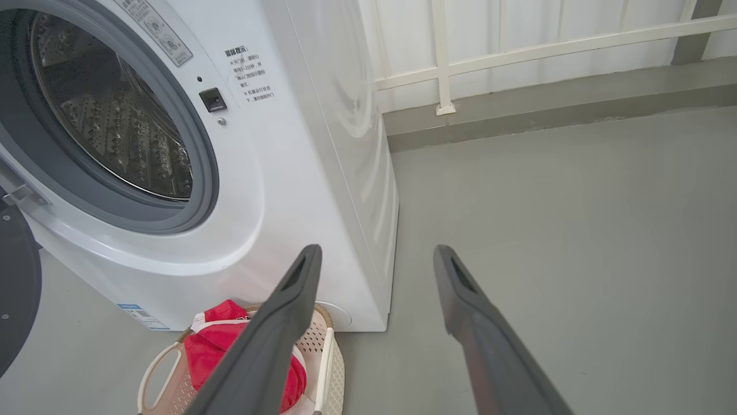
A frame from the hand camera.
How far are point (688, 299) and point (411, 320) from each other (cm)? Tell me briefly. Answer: About 43.9 centimetres.
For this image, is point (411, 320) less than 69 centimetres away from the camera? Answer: Yes
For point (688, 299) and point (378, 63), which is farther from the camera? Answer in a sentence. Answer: My answer is point (378, 63).
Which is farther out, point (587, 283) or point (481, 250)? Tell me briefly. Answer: Looks like point (481, 250).
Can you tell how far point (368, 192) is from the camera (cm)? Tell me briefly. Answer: 47.0 centimetres, roughly.
